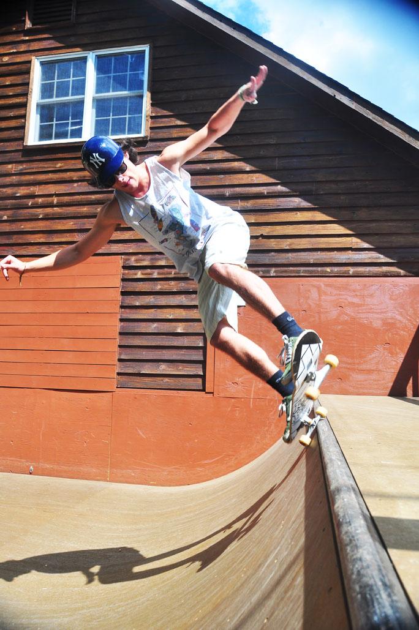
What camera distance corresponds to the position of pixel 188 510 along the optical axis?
4.21 metres

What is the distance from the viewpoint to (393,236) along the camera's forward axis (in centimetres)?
630

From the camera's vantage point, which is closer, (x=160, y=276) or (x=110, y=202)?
(x=110, y=202)

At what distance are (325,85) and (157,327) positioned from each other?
12.6ft

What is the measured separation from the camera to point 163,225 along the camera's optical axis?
125 inches

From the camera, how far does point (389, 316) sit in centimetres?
606

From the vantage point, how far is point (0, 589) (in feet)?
9.46

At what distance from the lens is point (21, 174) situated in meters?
7.68

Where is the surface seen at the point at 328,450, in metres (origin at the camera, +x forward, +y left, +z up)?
(1.92, -0.46, -0.53)

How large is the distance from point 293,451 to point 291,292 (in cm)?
324

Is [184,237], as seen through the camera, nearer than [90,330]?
Yes

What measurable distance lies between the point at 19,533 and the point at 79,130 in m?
5.81

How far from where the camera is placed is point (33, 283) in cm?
730

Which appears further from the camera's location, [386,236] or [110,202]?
[386,236]

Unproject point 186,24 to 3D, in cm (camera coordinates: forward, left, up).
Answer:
(727, 34, 425)

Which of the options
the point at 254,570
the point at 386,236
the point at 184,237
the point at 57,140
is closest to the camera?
the point at 254,570

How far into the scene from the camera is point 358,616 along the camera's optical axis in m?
0.77

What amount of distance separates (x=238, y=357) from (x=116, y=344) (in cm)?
430

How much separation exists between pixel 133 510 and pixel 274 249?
3.65 m

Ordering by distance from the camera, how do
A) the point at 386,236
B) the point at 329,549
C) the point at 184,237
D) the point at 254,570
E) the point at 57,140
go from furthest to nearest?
1. the point at 57,140
2. the point at 386,236
3. the point at 184,237
4. the point at 254,570
5. the point at 329,549

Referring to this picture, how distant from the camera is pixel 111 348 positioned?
22.5 feet

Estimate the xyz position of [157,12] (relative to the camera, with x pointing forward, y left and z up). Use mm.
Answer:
(7453, 786, 4544)

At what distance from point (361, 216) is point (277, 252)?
3.81 feet
